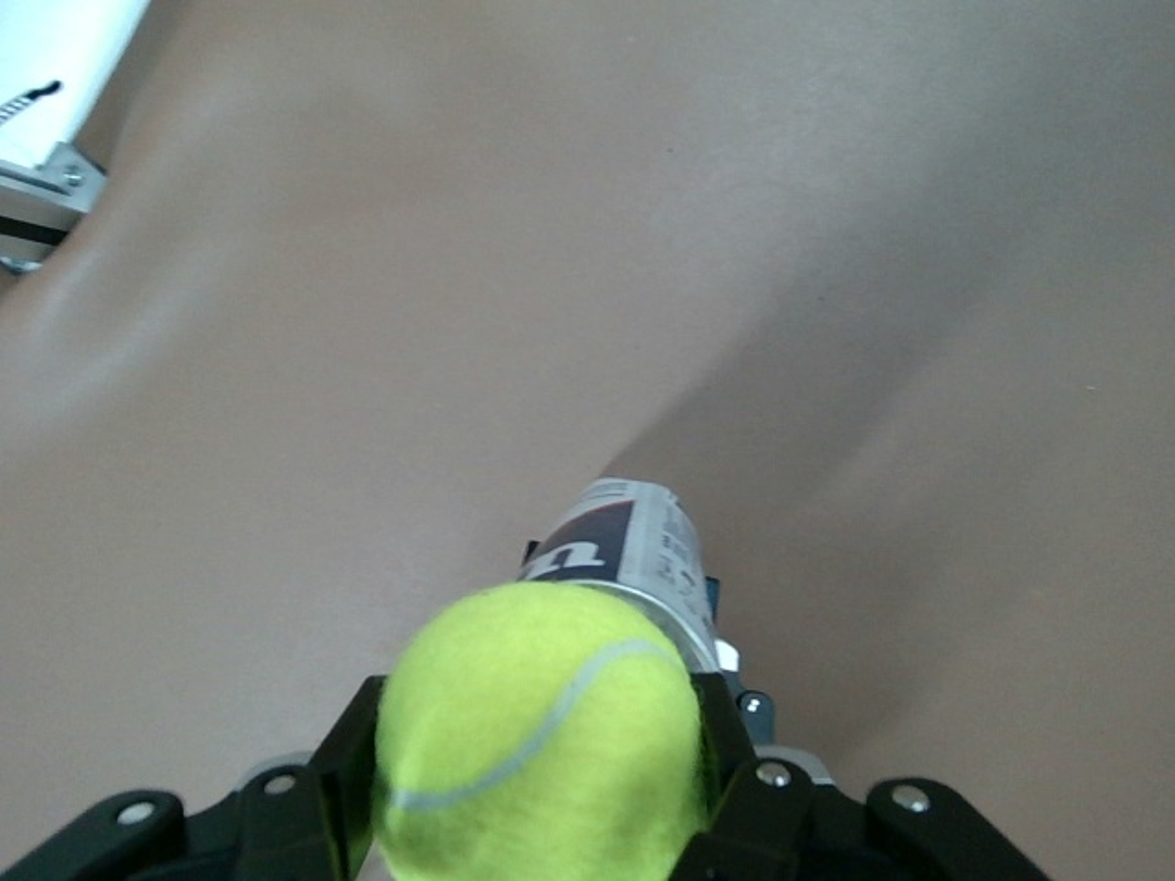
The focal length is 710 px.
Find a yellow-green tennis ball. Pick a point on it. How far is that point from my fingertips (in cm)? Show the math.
Where the fingertips would meet: at (544, 702), depth: about 16.4 cm
Yellow-green tennis ball: at (540, 729), depth: about 11.1 cm
Forward = object depth - fingertip depth = 11.1 - 16.4 = -5.3 cm
Right of the fingertips: about 0.3 cm
Down from the fingertips: about -1.5 cm
Distance = sqrt(forward^2 + right^2 + down^2) = sqrt((-5.3)^2 + 0.3^2 + (-1.5)^2) = 5.5 cm
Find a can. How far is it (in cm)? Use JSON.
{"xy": [626, 540], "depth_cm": 22.7}
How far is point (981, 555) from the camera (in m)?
0.370
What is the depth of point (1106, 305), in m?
0.352
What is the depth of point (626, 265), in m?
0.375
